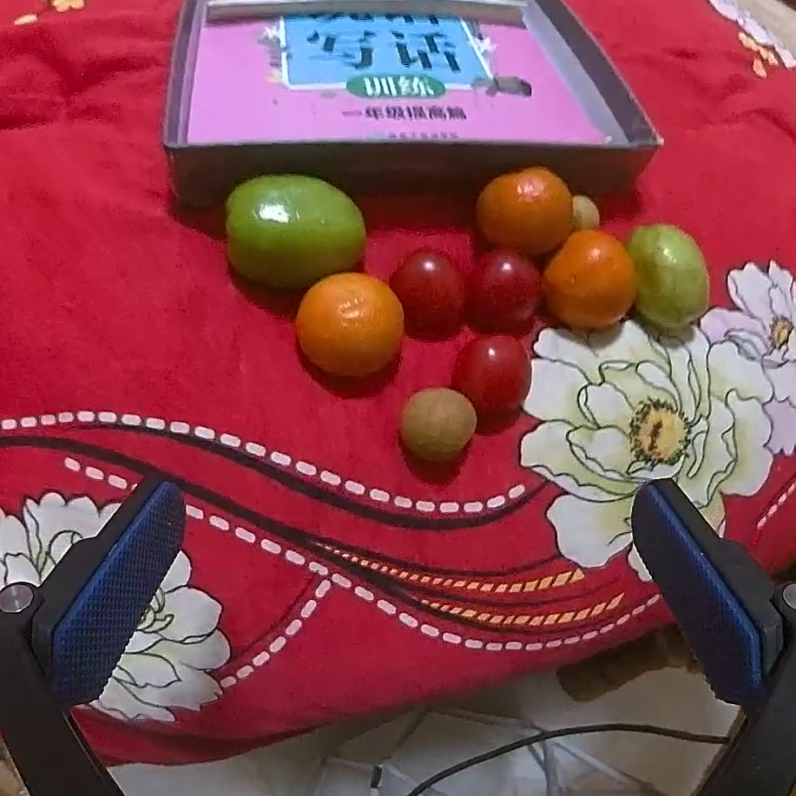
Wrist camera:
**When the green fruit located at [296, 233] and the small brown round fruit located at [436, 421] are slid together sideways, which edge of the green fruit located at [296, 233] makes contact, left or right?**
right

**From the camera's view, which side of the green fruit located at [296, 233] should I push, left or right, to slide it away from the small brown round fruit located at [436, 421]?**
right

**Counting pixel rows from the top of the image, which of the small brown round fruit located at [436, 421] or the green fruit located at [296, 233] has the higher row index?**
the small brown round fruit

